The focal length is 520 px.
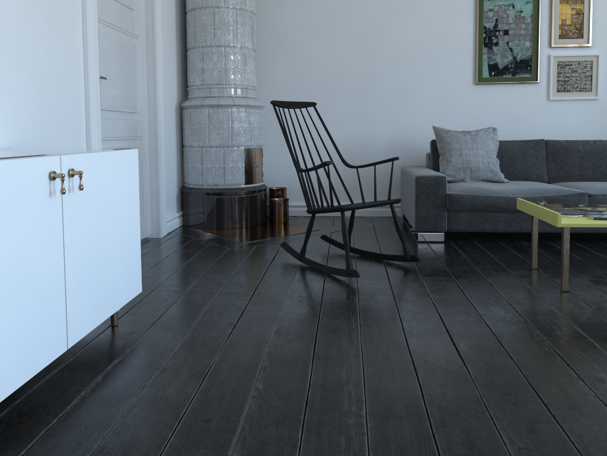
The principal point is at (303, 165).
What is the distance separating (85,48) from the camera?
9.38 ft

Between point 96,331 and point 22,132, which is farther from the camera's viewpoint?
point 22,132

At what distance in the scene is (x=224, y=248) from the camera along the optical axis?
3.60 metres

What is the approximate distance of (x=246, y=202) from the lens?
14.4 ft

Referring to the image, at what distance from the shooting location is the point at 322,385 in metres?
1.65

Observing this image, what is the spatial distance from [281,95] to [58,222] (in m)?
3.46

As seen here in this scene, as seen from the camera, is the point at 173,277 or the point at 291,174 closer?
the point at 173,277

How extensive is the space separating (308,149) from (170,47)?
5.43 feet

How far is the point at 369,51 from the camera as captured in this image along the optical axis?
4814 mm

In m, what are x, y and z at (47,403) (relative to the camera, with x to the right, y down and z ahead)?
(-0.76, 0.70, 1.55)

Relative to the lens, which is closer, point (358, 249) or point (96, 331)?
point (96, 331)

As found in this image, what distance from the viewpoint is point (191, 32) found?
4.39 metres

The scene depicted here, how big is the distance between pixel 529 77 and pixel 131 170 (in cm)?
384

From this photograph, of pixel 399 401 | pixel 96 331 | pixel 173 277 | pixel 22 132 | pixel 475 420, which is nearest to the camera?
pixel 475 420

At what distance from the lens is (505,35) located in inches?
185

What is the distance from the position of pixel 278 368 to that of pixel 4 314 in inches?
33.9

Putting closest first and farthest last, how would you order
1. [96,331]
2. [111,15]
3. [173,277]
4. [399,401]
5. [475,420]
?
[475,420] → [399,401] → [96,331] → [173,277] → [111,15]

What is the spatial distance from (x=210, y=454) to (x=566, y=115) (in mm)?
4448

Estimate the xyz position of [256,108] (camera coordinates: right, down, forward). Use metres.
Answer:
(-0.40, -0.48, 4.47)

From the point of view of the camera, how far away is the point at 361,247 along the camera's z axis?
11.8ft

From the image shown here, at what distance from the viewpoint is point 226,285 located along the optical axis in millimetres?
2732

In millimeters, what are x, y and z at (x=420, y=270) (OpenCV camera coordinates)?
(672, 601, 2996)

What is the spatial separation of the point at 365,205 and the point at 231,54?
80.9 inches
